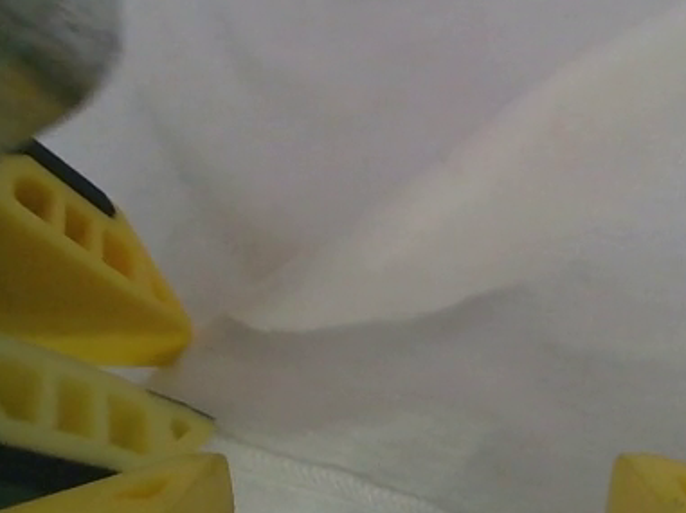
How far should the hand move laterally to line up with the shirt @ <645, 157> in meters? Right by 0.053 m.
How far must you still advance to be level with the shirt @ <645, 157> in meters? 0.088 m.
